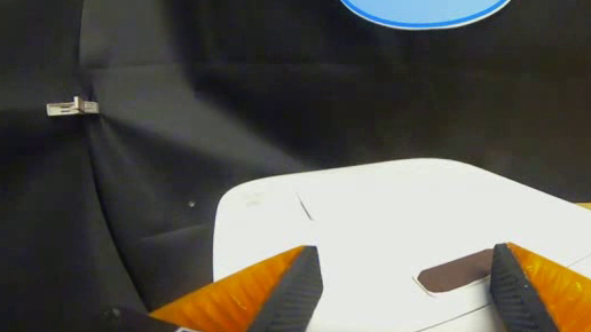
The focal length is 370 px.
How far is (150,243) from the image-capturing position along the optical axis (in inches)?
19.78

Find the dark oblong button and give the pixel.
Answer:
(457,275)

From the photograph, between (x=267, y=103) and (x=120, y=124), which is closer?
(x=267, y=103)

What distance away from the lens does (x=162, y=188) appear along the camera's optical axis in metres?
0.494

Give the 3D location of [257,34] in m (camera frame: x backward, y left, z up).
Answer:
(-0.375, 0.048, 0.156)

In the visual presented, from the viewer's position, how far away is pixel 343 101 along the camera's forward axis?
0.363 m

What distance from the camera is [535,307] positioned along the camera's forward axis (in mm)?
90

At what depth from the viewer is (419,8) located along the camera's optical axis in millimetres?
287

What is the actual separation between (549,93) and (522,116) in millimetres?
36

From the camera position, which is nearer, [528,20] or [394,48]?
[528,20]

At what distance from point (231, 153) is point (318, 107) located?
0.462 feet

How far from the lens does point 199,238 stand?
1.687ft

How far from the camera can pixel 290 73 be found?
377 millimetres

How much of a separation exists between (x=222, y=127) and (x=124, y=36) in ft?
0.662

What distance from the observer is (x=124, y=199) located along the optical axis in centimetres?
48.7

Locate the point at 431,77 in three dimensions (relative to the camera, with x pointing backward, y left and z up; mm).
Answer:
(-313, -125, 93)

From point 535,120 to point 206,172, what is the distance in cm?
39.7

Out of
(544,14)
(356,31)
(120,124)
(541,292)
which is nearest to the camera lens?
(541,292)
